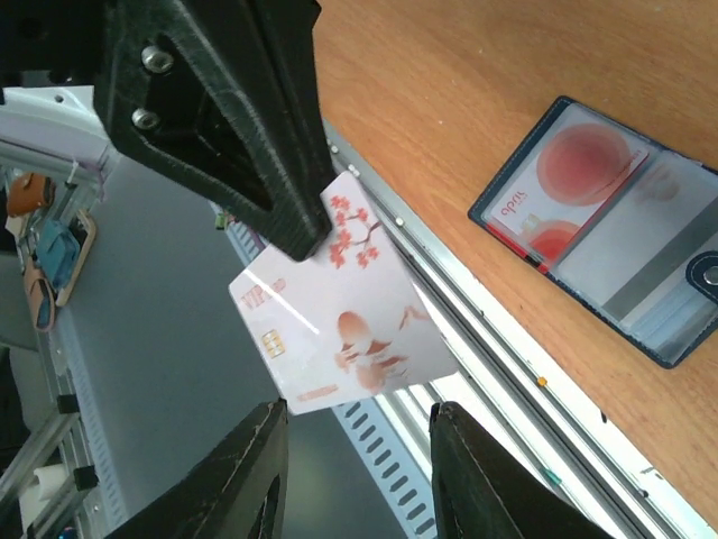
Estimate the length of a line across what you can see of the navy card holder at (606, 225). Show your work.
Actual span: about 10.0 cm
Edges: (572, 294), (680, 154)
Span in pixels = sqrt((680 - 572)^2 + (294 - 154)^2) = 177 px
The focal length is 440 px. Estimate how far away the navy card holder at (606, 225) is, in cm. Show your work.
Distance = focal length * actual span / span in pixels = 440 * 10.0 / 177 = 24.9 cm
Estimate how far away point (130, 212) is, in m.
0.623
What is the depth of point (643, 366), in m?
0.254
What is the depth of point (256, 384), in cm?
43.3
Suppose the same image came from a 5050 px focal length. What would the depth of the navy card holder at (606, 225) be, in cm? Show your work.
Distance = focal length * actual span / span in pixels = 5050 * 10.0 / 177 = 285.3 cm
